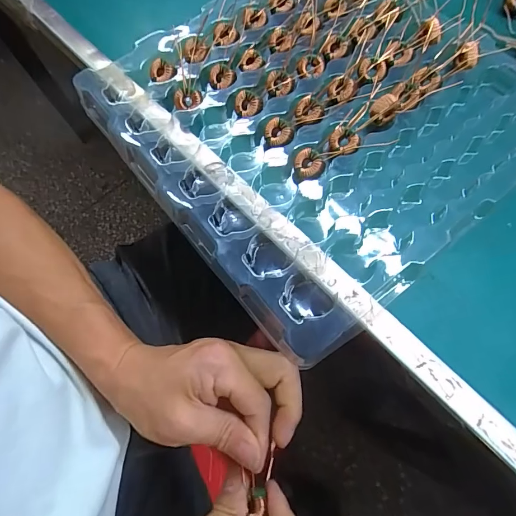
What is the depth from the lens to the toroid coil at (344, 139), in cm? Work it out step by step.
Opposite edges: (328, 141), (360, 141)
Actual span parallel to the image plane ≈ 2.4 cm
Span in the image = 360 - 328 = 32 px
Focal length ≈ 370 px
Depth = focal length * actual span / span in the image = 370 * 2.4 / 32 = 27.8 cm
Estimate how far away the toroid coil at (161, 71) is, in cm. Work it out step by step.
Opposite edges: (149, 70), (177, 70)
Actual span parallel to the image plane ≈ 2.3 cm
Span in the image = 177 - 149 = 28 px
Depth = focal length * actual span / span in the image = 370 * 2.3 / 28 = 30.4 cm
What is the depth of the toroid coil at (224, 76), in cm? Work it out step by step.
Opposite edges: (208, 77), (236, 77)
Actual span parallel to the image plane ≈ 2.3 cm
Span in the image = 236 - 208 = 28 px
Depth = focal length * actual span / span in the image = 370 * 2.3 / 28 = 30.4 cm
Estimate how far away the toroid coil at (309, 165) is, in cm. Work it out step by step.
Opposite edges: (309, 147), (309, 180)
Actual span parallel to the image plane ≈ 2.4 cm
Span in the image = 180 - 147 = 33 px
Depth = focal length * actual span / span in the image = 370 * 2.4 / 33 = 26.9 cm
